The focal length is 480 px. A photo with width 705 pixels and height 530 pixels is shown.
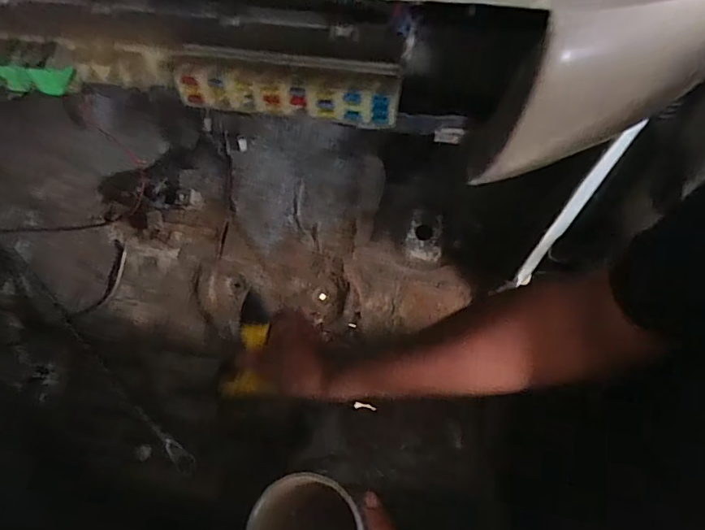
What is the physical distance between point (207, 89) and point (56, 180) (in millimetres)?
636

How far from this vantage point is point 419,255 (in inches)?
28.77

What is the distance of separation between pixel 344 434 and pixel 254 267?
0.288 meters

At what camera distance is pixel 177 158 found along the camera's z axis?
2.490 ft

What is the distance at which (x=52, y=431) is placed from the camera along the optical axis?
0.614m

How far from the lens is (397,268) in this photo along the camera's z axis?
72.9 cm

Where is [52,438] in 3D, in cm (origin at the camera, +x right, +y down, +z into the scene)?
(-38.0, 22.0, 60.3)

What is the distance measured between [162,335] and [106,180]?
0.956 ft

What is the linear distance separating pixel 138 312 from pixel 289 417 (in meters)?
0.280

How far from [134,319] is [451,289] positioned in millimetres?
476

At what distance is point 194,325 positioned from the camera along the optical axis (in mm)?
697

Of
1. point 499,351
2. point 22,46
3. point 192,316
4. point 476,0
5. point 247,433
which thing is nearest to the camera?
point 476,0

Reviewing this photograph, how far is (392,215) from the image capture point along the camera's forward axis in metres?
0.754

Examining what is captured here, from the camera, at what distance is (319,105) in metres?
0.294

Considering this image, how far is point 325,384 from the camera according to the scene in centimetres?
52.1

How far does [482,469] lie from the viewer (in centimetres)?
59.0

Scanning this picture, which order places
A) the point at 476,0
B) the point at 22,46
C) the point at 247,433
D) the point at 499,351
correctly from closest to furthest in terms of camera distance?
the point at 476,0 < the point at 22,46 < the point at 499,351 < the point at 247,433

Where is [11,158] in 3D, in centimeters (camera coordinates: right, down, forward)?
(-57.9, -18.1, 80.9)

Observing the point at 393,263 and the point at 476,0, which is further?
the point at 393,263

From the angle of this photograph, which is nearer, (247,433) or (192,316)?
(247,433)

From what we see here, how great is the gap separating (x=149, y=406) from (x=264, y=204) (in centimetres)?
34.0

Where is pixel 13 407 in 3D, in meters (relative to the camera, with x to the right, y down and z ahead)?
(-0.442, 0.186, 0.621)

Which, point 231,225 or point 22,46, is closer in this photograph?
point 22,46
